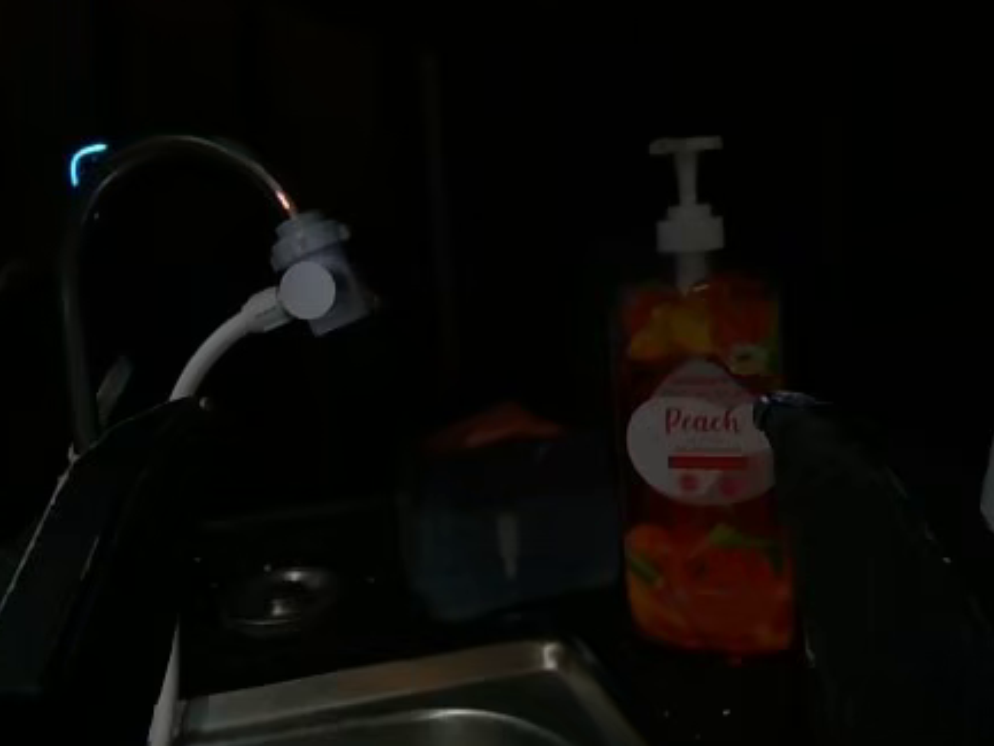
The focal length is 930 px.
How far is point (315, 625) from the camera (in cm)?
53.9
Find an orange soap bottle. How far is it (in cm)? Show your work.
Position in the image: (710, 581)
Opposite edges: (684, 141), (711, 650)
Size in pixels = sqrt((711 - 684)^2 + (650 - 141)^2) = 510 px
Actual size ≈ 26.1 cm
Distance = focal length * actual size / size in pixels = 930 * 26.1 / 510 = 47.6 cm
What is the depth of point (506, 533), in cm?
54.5
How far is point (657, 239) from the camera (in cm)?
47.1
